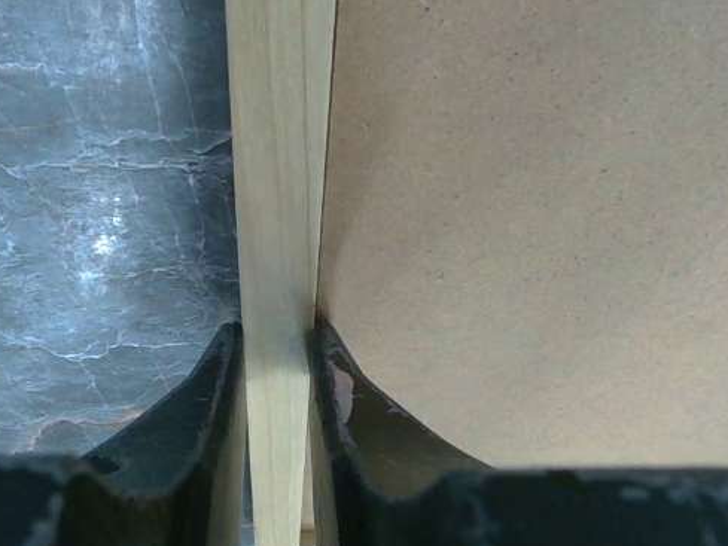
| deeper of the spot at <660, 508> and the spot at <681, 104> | spot at <681, 104> |
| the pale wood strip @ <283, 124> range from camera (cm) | 11.0 |
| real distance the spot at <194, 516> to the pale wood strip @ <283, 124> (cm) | 7.3 |
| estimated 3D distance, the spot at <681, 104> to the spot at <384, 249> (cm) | 6.0 |
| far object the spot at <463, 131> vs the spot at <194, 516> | spot at <463, 131> |
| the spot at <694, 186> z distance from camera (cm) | 13.5 |
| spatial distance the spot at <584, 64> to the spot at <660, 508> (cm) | 9.4 |
